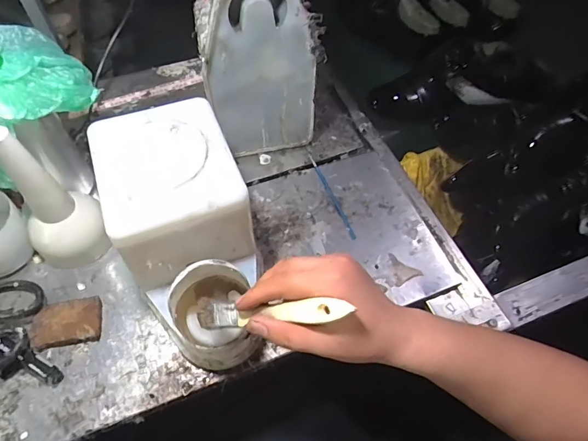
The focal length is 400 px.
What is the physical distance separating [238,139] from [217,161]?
0.647ft

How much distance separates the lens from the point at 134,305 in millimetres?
474

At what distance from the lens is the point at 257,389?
62.8 centimetres

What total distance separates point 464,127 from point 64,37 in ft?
2.696

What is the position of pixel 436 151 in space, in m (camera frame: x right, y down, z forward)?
(0.237, -0.116, 0.668)

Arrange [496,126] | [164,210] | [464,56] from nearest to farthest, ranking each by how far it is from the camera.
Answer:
[164,210] → [496,126] → [464,56]

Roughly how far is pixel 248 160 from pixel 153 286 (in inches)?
9.96

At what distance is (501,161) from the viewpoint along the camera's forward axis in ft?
1.991

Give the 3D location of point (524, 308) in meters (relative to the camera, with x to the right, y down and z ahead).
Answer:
(0.291, 0.111, 0.507)

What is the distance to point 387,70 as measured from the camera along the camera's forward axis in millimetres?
801

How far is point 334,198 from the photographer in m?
0.565

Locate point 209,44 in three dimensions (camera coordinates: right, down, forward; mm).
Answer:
(-95, -198, 451)

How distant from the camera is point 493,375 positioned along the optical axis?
12.78 inches

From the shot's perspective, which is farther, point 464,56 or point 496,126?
point 464,56

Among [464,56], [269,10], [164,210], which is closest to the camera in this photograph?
[164,210]

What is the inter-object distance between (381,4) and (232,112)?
48.0cm

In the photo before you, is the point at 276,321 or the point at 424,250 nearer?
the point at 276,321

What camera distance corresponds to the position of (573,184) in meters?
0.567

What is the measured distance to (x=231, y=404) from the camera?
2.020 ft

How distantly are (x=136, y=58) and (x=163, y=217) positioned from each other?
1.480m

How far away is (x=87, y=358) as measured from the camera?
438mm

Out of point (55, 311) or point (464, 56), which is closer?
point (55, 311)

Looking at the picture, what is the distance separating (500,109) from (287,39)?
376mm
